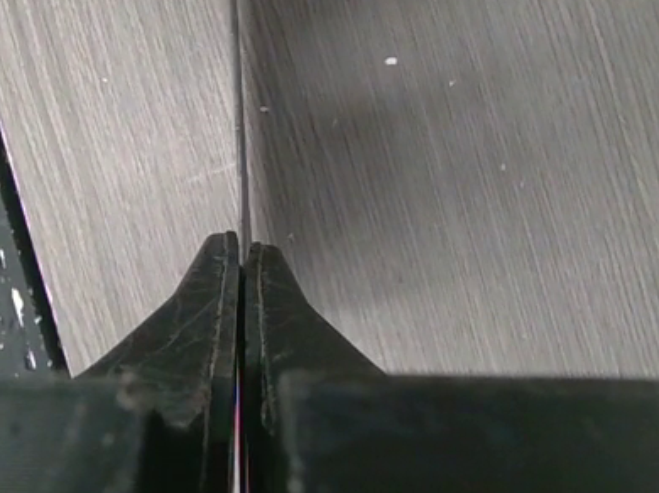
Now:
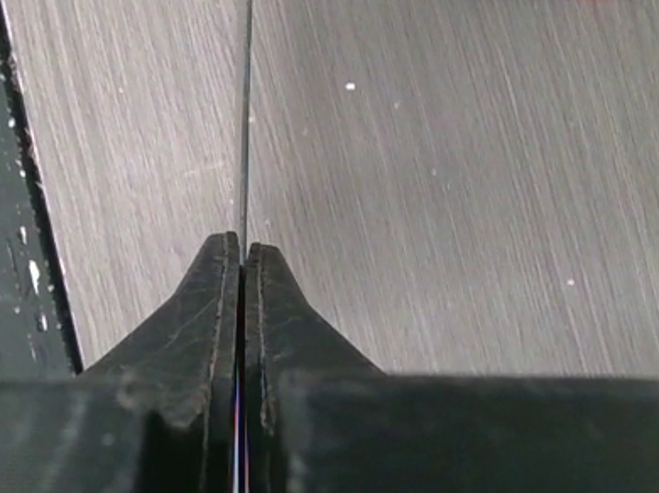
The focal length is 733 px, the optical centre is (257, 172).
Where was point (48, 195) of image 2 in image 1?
[27, 210]
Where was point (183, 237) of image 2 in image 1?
[188, 255]
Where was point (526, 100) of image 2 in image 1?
[626, 68]
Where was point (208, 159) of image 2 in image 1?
[215, 161]
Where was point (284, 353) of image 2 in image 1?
on the gripper
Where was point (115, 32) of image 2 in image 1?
[94, 8]
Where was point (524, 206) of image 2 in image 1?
[624, 208]
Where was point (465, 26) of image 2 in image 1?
out of view
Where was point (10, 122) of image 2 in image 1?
out of view
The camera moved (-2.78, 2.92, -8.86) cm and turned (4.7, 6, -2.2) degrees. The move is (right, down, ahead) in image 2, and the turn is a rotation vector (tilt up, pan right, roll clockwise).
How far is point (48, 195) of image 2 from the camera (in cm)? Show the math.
Match in image 1: (27, 210)
Lens distortion: small
Without the rotation = (27, 210) rotated by (-4.7, -6, 2.2) degrees = (-65, 263)
Disparity in x = -65 − 48 = -113 px
Pixels from centre = -65 − 257 = -322 px
Depth = (focal length × move right − pixels from centre × move ahead) / disparity = (733 × (-2.78) − (-322) × (-8.86)) / (-113) = (-2037.74 − 2852.92) / (-113) = -4890.66 / (-113) = 43.3 cm
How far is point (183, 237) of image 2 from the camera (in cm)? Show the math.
Match in image 1: (188, 255)
Lens distortion: small
Without the rotation = (188, 255) rotated by (-4.7, -6, 2.2) degrees = (104, 314)
Disparity in x = 104 − 183 = -79 px
Pixels from centre = 104 − 257 = -153 px
Depth = (focal length × move right − pixels from centre × move ahead) / disparity = (733 × (-2.78) − (-153) × (-8.86)) / (-79) = (-2037.74 − 1355.58) / (-79) = -3393.32 / (-79) = 43.0 cm
